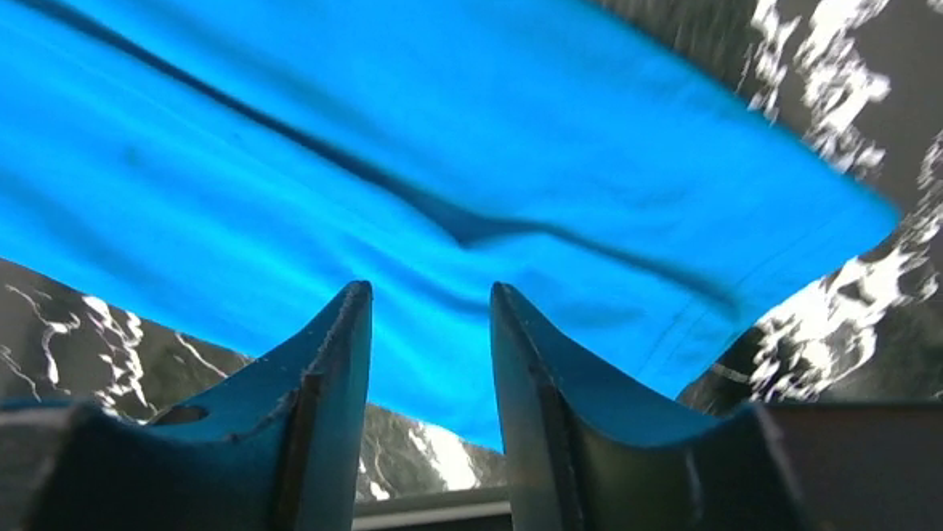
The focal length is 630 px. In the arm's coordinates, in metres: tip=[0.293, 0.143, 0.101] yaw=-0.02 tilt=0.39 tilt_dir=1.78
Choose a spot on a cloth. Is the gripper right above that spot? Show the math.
Cloth: pixel (234, 74)
Spot straight below the gripper: (453, 154)
Error right in the picture ≈ -0.075 m
Error up in the picture ≈ 0.030 m
Picture right, in the arm's axes = (cos(yaw), sin(yaw)) = (cos(-0.02), sin(-0.02)) = (1.000, -0.020)
Picture up, in the arm's axes = (-sin(yaw), cos(yaw)) = (0.020, 1.000)
Move = error right × picture right + error up × picture up = -0.075 × (1.000, -0.020) + 0.030 × (0.020, 1.000) = (-0.074, 0.032) m
New position = tip + move = (0.293, 0.143) + (-0.074, 0.032) = (0.219, 0.175) m
Distance to move = √((-0.074)² + 0.032²) = 0.081 m
Lined up (within 0.02 m)? 0.081 ≥ 0.02, so no
